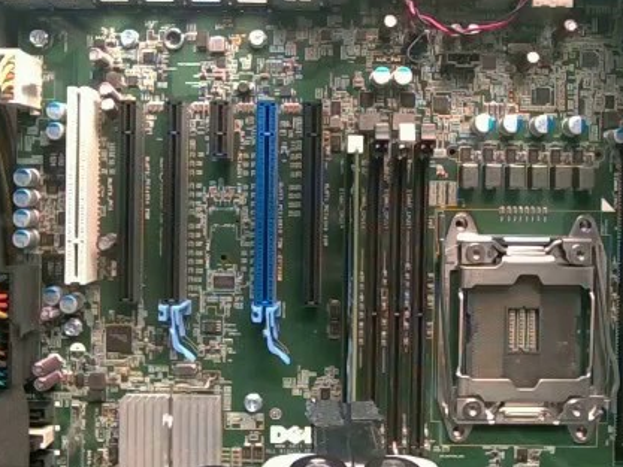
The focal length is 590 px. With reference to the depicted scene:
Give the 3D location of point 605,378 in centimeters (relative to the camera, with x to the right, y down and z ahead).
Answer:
(13.5, 6.6, 27.2)

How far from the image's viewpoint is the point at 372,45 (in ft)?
0.868

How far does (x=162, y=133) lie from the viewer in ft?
0.880

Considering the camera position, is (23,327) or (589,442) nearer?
(23,327)

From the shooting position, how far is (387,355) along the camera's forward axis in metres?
0.271

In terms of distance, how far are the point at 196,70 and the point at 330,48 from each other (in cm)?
6.3

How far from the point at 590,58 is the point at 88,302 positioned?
257mm

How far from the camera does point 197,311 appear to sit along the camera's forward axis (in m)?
0.274

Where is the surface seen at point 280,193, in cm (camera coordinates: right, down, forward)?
(-1.4, -1.9, 27.0)

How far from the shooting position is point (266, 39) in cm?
26.3

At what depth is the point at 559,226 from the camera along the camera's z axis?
26.9cm

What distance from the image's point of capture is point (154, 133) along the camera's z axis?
26.9cm

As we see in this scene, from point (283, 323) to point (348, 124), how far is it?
9.6 cm

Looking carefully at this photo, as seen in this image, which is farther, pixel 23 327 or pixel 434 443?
pixel 434 443

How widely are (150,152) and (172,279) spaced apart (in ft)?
0.194

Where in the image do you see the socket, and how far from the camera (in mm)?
(526, 334), 271 mm

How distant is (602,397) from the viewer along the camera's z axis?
0.272 meters
